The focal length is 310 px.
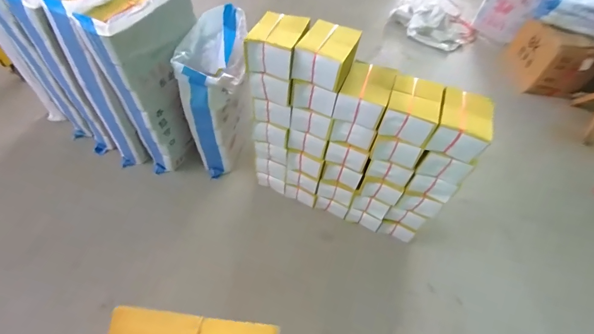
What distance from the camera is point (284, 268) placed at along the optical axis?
1.448m

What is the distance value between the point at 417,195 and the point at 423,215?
0.122 metres

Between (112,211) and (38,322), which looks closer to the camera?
(38,322)

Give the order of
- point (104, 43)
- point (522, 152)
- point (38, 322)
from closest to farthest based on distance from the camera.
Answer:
point (104, 43) → point (38, 322) → point (522, 152)

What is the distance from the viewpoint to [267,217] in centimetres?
153.2

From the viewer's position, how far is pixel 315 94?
1081 millimetres

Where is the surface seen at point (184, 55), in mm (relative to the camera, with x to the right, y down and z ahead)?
(-438, -433, 1198)

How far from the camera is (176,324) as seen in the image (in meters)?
0.392

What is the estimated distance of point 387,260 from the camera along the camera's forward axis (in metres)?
1.400

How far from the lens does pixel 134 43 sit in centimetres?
105.0

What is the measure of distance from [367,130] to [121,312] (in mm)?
926

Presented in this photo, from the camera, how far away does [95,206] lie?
1.519 meters

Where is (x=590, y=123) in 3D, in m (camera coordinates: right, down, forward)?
(1.673, -0.247, 1.881)

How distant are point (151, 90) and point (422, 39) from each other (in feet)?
6.501

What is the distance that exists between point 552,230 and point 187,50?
7.523 feet

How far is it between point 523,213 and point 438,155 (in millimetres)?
1507

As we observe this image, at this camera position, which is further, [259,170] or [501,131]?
[501,131]

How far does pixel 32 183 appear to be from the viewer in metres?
1.523

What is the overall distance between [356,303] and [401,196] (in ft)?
1.586

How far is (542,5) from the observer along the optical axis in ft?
6.331

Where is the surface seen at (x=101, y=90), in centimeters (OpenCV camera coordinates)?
(-81.8, -32.2, 127.1)

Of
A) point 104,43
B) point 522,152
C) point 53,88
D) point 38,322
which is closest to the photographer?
point 104,43

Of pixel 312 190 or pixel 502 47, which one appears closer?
pixel 312 190
